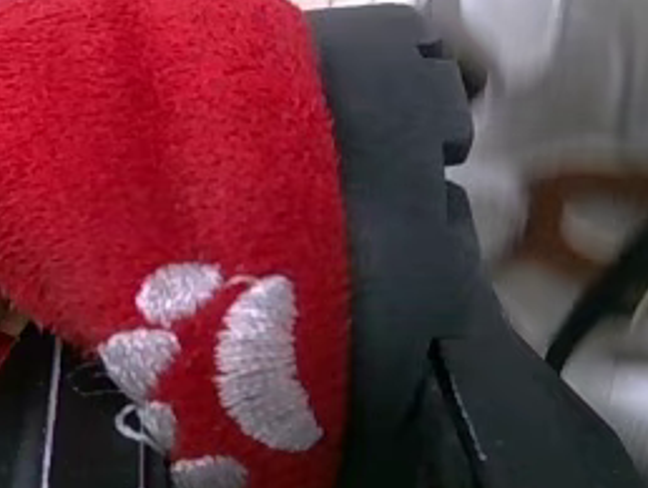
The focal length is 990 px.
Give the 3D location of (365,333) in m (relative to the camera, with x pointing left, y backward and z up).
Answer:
(-0.003, -0.071, -0.006)

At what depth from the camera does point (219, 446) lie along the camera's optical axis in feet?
0.202

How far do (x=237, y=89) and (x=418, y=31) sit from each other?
0.078 feet

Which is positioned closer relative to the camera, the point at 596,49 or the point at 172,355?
the point at 172,355

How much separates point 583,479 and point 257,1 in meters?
0.039

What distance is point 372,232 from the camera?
7.3 cm

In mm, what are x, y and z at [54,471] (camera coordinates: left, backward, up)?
(17, -61, -15)

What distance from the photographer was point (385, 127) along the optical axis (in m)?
0.077

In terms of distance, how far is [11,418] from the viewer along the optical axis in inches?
2.60

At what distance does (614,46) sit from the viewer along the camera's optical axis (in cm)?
17.5

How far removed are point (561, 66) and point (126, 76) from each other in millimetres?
123

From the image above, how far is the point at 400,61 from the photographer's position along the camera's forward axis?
8.1 cm

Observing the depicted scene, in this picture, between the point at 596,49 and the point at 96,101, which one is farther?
the point at 596,49

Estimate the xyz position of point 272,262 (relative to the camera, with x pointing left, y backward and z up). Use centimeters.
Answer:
(0.3, -6.2, -0.1)

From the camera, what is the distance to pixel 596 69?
17.6 cm

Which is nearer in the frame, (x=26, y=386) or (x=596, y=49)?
(x=26, y=386)

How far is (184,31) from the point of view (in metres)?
0.067

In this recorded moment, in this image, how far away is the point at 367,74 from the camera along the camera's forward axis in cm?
7.9

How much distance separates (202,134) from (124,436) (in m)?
0.020
